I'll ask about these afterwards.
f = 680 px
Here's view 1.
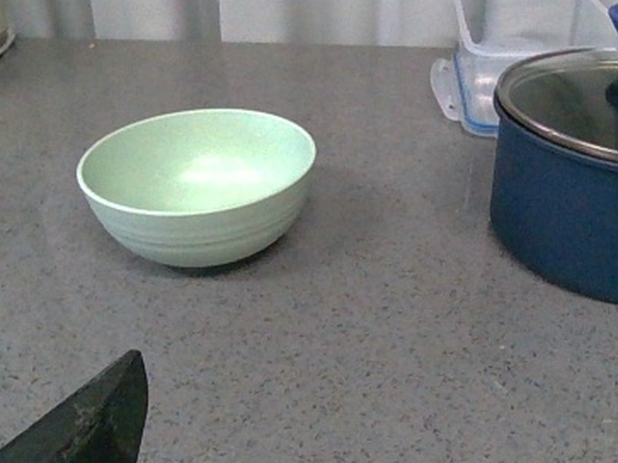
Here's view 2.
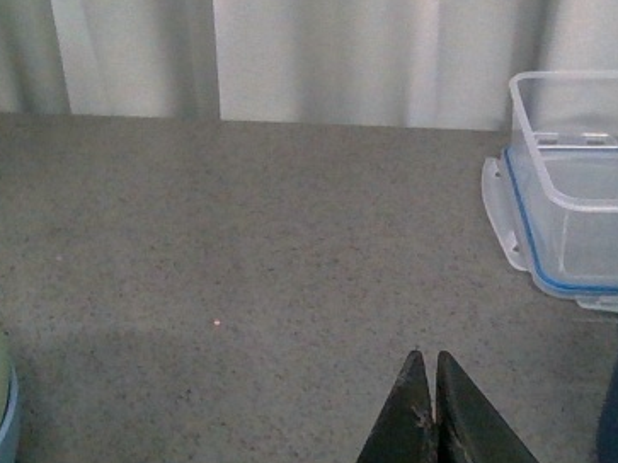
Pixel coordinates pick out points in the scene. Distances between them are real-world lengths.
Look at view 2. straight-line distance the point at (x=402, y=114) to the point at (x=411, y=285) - 25.3 centimetres
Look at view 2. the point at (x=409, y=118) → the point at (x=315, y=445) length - 38.7 centimetres
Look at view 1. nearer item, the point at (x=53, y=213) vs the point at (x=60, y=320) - the point at (x=60, y=320)
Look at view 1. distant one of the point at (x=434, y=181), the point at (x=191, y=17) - the point at (x=191, y=17)
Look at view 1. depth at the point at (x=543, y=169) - 34.2 centimetres
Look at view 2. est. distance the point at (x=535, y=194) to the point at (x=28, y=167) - 42.5 centimetres
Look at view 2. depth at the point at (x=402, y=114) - 64.7 centimetres
